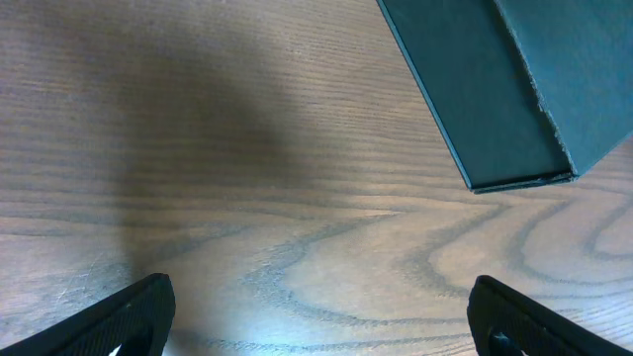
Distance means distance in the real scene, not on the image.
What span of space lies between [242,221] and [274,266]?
3.4 cm

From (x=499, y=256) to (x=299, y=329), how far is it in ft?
0.576

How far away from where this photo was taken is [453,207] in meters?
0.253

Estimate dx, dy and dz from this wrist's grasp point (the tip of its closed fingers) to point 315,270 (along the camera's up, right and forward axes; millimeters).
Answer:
(-26, -1, 112)

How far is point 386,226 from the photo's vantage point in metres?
0.230

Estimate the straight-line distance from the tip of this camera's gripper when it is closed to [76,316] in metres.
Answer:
0.058

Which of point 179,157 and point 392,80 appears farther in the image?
point 392,80

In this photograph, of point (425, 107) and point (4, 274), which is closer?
point (4, 274)

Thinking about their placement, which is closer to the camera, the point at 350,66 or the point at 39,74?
the point at 39,74

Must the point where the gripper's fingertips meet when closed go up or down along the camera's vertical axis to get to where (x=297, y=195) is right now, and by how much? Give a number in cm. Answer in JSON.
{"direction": "up", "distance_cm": 2.3}

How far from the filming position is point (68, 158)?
17.0 centimetres

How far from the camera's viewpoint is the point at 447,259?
24.4 centimetres

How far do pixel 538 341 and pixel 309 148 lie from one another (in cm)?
16.9

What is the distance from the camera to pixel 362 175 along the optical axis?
229 mm

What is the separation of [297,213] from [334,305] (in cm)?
6.5

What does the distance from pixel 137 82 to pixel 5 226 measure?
0.324 feet

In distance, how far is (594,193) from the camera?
1.033ft

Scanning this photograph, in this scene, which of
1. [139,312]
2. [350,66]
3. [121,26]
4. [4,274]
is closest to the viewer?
[139,312]

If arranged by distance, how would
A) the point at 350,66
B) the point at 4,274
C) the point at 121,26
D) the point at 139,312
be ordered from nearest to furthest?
the point at 139,312 < the point at 4,274 < the point at 121,26 < the point at 350,66

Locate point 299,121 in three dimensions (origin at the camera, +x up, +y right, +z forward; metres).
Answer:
(0.039, -0.013, 0.218)

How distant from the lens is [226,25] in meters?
0.211

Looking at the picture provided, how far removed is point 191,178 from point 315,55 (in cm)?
12.1

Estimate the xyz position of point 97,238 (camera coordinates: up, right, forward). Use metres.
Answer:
(-0.032, -0.118, 0.170)

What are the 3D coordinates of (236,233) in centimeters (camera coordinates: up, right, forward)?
(-3.3, -4.9, 19.4)

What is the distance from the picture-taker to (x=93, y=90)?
0.179 metres

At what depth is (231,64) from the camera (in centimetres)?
20.8

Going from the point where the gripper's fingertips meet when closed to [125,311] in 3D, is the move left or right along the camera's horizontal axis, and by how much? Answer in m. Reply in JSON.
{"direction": "left", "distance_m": 0.043}
